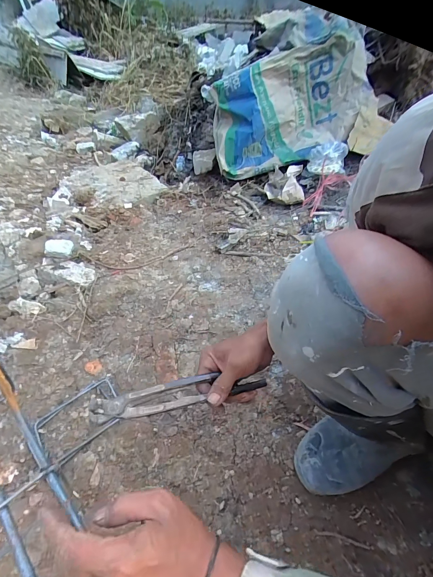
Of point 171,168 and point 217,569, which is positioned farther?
point 171,168

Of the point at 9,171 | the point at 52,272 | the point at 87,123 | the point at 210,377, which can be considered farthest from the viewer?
the point at 87,123

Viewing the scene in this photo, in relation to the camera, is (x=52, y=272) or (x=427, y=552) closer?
(x=427, y=552)

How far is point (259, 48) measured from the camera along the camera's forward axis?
1660 millimetres

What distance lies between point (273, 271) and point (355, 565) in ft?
1.927

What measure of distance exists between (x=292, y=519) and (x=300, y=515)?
16mm

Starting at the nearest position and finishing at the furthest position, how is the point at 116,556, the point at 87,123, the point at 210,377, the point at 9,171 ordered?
1. the point at 116,556
2. the point at 210,377
3. the point at 9,171
4. the point at 87,123

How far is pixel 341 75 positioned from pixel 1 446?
57.27 inches

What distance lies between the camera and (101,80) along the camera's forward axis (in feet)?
7.560

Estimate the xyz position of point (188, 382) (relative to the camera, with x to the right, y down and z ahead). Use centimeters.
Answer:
(-4.0, 13.3, 43.2)

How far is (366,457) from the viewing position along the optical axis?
48.0cm

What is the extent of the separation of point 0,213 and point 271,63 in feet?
3.713

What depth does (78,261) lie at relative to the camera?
871mm

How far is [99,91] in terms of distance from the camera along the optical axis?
2184 mm

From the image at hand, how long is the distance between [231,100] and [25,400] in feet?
3.944

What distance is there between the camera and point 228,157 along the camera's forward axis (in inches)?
46.48

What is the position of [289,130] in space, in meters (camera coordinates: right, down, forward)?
(0.280, -0.608, 1.170)

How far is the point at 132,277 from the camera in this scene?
0.836m

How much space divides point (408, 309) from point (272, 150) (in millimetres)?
1136

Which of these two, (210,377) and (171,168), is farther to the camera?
(171,168)

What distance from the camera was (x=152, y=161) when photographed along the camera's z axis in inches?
58.99

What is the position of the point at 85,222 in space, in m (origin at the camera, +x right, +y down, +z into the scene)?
(-0.446, -0.223, 1.034)

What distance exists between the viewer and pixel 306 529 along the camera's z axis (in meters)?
0.464
